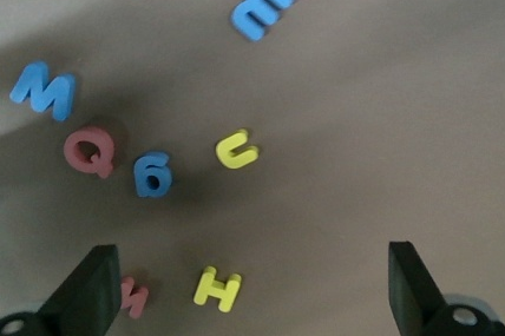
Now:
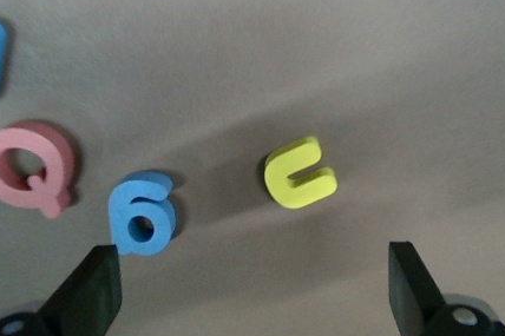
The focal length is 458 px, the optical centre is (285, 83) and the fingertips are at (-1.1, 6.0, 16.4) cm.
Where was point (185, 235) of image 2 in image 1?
[177, 185]
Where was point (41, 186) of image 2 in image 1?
[98, 161]
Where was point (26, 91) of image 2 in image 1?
[87, 110]
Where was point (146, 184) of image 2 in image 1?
[154, 158]
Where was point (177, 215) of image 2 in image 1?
[171, 173]
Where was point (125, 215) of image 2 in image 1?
[143, 175]
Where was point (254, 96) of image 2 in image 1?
[208, 107]
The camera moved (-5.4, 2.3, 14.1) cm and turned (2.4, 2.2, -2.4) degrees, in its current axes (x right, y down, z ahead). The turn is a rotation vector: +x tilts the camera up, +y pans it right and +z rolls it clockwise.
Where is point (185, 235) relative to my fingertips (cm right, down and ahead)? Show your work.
Match in image 1: (177, 185)
Lens distortion: small
Without the rotation = (177, 185) rotated by (-2.4, -2.2, 2.4) degrees = (152, 201)
Disparity in y = 201 - 235 = -34 px
Pixels from centre = 201 - 83 = 118 px
Depth = (focal length × move down - pixels from centre × move ahead) / disparity = (458 × 2.3 - 118 × 14.1) / (-34) = (1053.4 - 1663.8) / (-34) = -610.4 / (-34) = 18.0 cm
Right of the camera = (x - centre x) × depth / focal length = (185 - 285) × 18.0 / 458 = -3.9 cm
Down from the camera = (y - centre y) × depth / focal length = (235 - 83) × 18.0 / 458 = 6.0 cm
Offset = (right, down, depth) - fingertips = (-3.9, 6.0, 18.0) - (-1.1, 6.0, 16.4) = (-2.8, 0.0, 1.6) cm
Between the fingers? no
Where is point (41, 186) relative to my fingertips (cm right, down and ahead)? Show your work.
Match in image 1: (98, 161)
Lens distortion: small
Without the rotation = (98, 161) rotated by (-2.4, -2.2, 2.4) degrees = (72, 174)
Disparity in x = 72 - 41 = 31 px
Pixels from centre = 72 - 285 = -213 px
Depth = (focal length × move right - pixels from centre × move ahead) / disparity = (458 × (-5.4) - (-213) × 14.1) / 31 = (-2473.2 - (-3003.3)) / 31 = 530.1 / 31 = 17.1 cm
Right of the camera = (x - centre x) × depth / focal length = (41 - 285) × 17.1 / 458 = -9.1 cm
Down from the camera = (y - centre y) × depth / focal length = (186 - 83) × 17.1 / 458 = 3.8 cm
Offset = (right, down, depth) - fingertips = (-9.1, 3.8, 17.1) - (-1.1, 6.0, 16.4) = (-8.0, -2.2, 0.7) cm
Between the fingers? no
